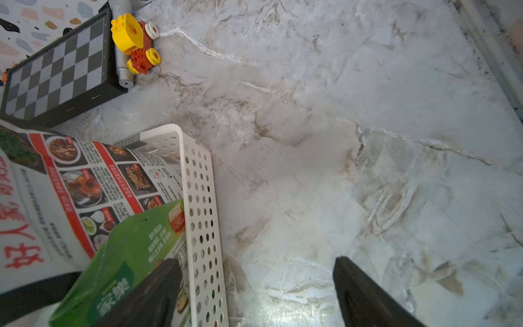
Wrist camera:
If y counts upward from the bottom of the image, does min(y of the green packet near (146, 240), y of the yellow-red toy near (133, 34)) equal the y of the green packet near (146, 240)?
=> Yes.
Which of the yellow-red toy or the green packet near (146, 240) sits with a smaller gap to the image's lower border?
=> The green packet.
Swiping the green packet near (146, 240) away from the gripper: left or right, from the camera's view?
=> Left.
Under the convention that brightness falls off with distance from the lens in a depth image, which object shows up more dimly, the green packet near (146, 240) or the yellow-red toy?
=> The yellow-red toy.
